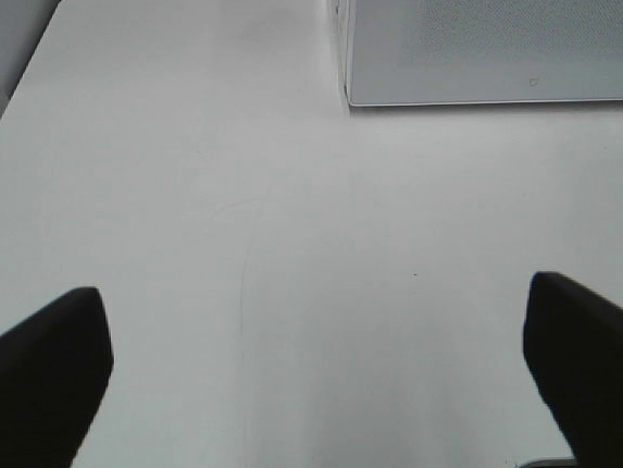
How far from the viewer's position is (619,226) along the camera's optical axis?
17.41 inches

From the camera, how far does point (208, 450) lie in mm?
341

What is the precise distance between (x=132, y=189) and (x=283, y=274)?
0.163 meters

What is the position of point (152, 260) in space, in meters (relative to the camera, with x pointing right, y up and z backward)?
(-0.125, -0.021, -0.428)

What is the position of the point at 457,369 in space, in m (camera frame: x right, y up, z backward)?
(0.099, -0.092, -0.372)

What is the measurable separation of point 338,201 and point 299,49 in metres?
0.232

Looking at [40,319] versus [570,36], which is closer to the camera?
[40,319]

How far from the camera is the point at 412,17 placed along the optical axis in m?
0.445

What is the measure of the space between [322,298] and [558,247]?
0.638 feet

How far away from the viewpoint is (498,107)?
21.03 inches

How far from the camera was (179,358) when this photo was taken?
378mm

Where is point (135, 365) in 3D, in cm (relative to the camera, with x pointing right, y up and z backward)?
(-12.0, -8.9, -37.6)

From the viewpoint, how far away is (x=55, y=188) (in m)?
0.477

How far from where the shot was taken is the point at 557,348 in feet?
0.362

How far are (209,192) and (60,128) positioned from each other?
17.6cm

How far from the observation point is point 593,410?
0.100 meters

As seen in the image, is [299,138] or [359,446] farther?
[299,138]

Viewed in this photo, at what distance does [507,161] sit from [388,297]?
7.33 inches

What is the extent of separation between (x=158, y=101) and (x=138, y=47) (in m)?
0.106

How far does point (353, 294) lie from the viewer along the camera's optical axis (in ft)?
1.337

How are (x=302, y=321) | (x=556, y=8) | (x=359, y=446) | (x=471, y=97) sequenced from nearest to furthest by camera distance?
1. (x=359, y=446)
2. (x=302, y=321)
3. (x=556, y=8)
4. (x=471, y=97)

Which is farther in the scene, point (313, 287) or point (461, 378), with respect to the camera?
point (313, 287)

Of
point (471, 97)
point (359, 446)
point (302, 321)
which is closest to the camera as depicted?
point (359, 446)
